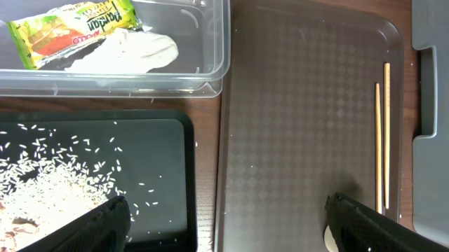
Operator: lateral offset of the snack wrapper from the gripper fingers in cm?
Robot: 19.5 cm left.
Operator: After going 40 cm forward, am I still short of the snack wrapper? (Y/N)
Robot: N.
